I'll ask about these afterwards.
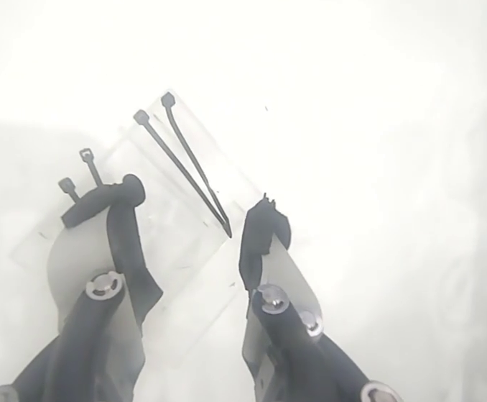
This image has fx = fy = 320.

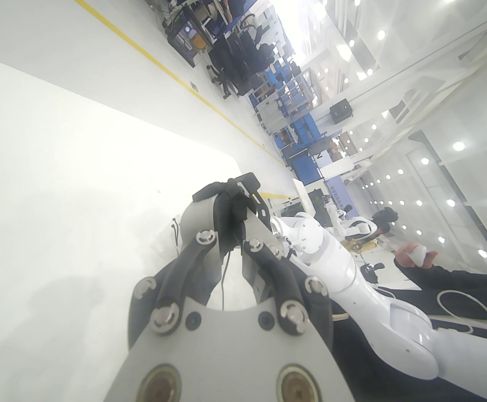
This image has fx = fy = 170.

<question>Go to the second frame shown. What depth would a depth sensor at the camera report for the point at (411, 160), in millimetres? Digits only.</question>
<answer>4891</answer>
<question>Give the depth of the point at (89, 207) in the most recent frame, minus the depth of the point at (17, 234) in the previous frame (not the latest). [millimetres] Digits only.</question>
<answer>99</answer>
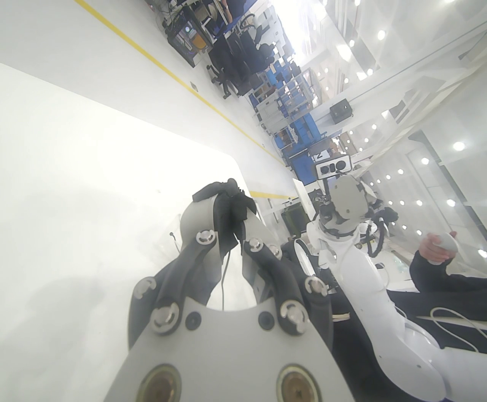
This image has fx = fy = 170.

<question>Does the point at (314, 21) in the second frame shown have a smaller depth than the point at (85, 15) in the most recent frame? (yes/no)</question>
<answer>No.</answer>
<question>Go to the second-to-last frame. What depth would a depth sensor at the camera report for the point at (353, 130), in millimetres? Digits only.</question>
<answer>5752</answer>
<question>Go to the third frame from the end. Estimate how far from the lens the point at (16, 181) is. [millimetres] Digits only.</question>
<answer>143</answer>
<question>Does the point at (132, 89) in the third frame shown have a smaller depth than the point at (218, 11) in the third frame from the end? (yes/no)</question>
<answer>No.</answer>
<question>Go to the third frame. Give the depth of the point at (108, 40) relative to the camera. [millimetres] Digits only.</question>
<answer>1457</answer>
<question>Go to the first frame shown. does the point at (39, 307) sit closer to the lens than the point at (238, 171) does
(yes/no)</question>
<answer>Yes.</answer>
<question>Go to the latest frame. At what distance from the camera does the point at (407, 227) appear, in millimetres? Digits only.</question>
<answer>5586</answer>
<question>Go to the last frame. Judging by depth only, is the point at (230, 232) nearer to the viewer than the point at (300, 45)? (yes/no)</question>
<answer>Yes.</answer>
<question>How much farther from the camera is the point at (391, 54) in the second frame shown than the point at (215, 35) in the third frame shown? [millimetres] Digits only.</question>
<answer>727</answer>
